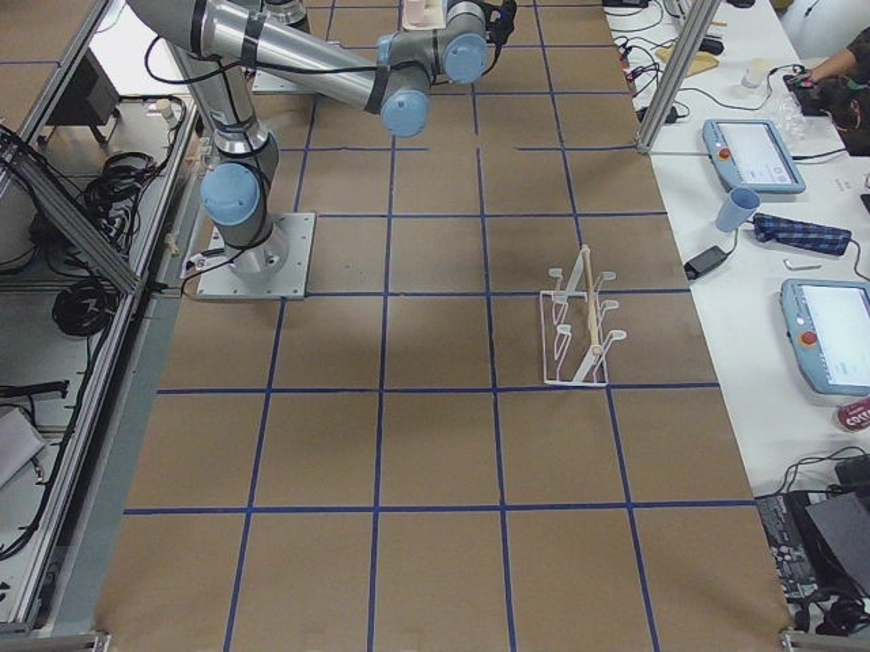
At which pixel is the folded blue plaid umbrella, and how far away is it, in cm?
(809, 235), 130.7 cm
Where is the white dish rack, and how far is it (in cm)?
(578, 344), 110.7 cm
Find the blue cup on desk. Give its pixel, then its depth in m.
(740, 204), 1.302 m
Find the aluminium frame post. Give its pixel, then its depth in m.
(693, 30), 1.109 m
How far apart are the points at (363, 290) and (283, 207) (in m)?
0.34
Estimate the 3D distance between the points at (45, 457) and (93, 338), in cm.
43.4
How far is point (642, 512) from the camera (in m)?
0.94
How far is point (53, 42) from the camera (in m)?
1.62
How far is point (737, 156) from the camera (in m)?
1.46
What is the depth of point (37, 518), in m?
1.56
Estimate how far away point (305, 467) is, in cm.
98.4
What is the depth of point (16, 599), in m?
1.45
